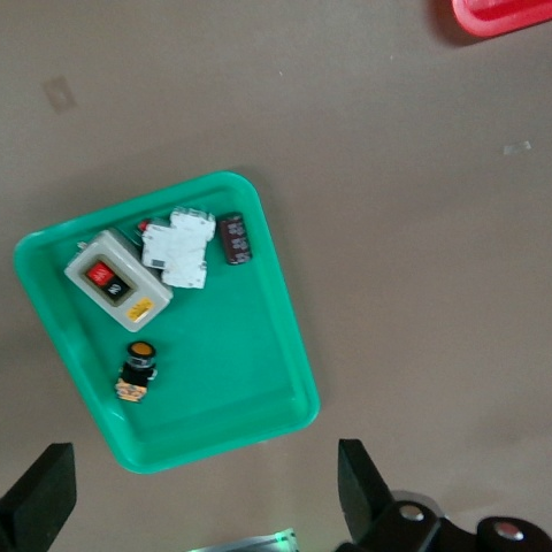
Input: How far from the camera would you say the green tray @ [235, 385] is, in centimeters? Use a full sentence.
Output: The range from the camera to the green tray @ [235, 385] is 55.6 cm.
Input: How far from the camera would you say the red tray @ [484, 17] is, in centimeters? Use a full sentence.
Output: The range from the camera to the red tray @ [484, 17] is 41.1 cm.
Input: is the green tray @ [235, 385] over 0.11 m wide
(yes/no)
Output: Yes.
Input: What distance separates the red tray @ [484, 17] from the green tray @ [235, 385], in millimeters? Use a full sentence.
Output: The red tray @ [484, 17] and the green tray @ [235, 385] sit about 465 mm from each other.
